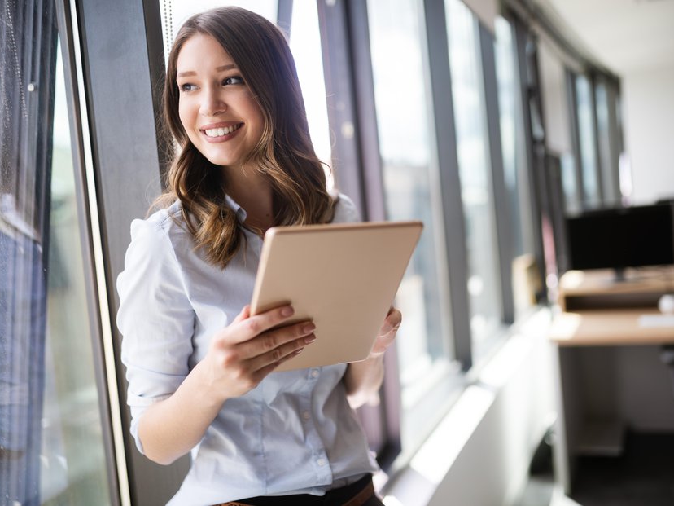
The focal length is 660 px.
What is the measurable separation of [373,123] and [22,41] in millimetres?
1435

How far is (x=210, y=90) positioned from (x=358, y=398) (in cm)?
67

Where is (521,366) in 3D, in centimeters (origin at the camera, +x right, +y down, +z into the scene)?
(109, 67, 394)

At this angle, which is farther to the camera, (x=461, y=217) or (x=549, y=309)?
(x=549, y=309)

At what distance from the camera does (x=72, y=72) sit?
1.24 metres

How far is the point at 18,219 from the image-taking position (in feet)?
3.78

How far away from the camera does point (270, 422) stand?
3.69 ft

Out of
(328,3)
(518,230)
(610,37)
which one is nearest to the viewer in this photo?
(328,3)

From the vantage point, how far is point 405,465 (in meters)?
2.52

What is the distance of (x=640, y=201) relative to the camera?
10.6 meters

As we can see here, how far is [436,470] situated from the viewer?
239cm

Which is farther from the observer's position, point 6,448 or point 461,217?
point 461,217

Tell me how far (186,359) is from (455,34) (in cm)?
385

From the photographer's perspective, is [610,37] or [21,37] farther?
[610,37]

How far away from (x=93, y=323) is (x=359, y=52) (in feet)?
5.15

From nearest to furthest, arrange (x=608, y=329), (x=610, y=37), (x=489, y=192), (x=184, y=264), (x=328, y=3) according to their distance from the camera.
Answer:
(x=184, y=264), (x=328, y=3), (x=608, y=329), (x=489, y=192), (x=610, y=37)

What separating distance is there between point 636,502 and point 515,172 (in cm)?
315

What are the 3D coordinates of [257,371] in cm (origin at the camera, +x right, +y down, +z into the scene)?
(-11, 17, 93)

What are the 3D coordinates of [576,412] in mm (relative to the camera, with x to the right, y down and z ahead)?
(1425, 948, 3950)

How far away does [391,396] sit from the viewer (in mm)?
2527

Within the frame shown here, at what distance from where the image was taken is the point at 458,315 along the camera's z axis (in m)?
3.66

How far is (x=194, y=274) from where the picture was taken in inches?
41.2

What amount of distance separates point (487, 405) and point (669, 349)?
101cm
